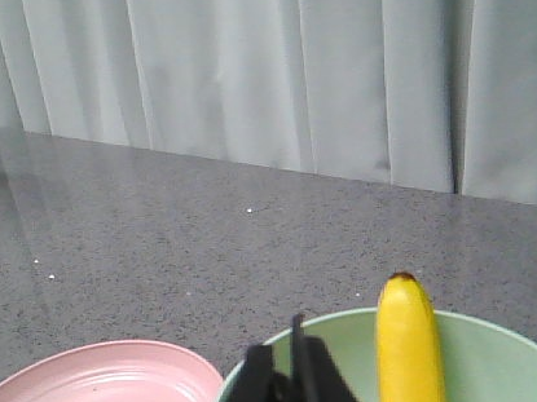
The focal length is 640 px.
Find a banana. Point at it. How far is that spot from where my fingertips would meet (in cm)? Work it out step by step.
Where the fingertips would meet: at (292, 391), depth ≈ 11.7 cm
Banana: at (410, 366), depth ≈ 36.8 cm
Forward = object depth - fingertip depth = 36.8 - 11.7 = 25.1 cm
Right of the fingertips ≈ 7.5 cm
Down from the fingertips ≈ 5.5 cm
Straight-line distance = √(forward² + right² + down²) = √(25.1² + 7.5² + 5.5²) = 26.8 cm
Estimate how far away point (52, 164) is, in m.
1.064
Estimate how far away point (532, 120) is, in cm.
72.3
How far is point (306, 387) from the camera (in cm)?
9.4
